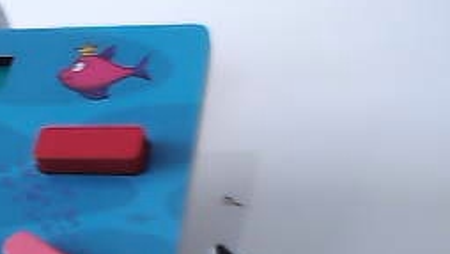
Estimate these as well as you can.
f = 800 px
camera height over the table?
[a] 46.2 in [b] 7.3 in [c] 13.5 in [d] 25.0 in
[b]
